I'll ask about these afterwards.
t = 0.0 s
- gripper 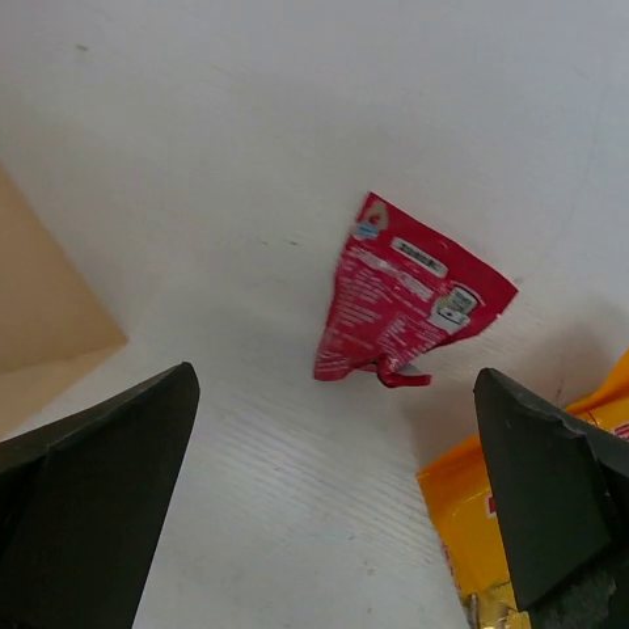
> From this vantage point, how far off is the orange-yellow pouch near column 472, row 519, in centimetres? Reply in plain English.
The depth is 22.4 cm.
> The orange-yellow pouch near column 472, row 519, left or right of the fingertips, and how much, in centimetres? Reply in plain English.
Around 5.7 cm to the right.
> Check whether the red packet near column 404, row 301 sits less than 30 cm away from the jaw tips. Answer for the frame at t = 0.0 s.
Yes
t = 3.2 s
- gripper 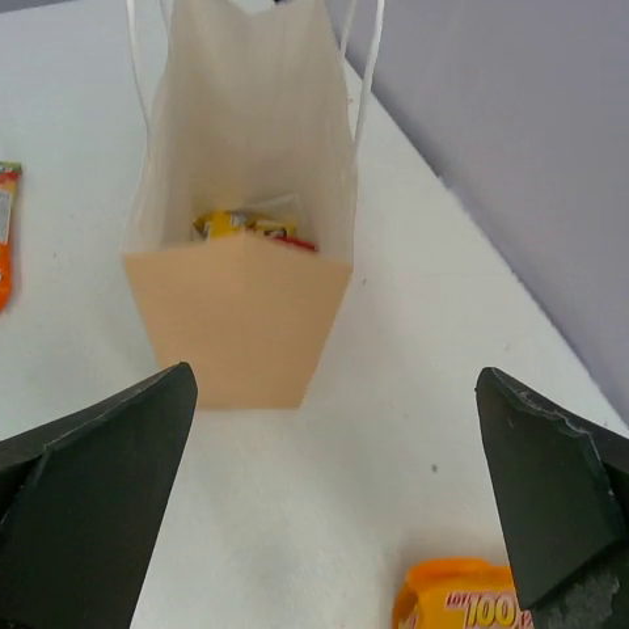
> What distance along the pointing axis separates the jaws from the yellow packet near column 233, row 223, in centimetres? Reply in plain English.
Approx. 32.2 cm.
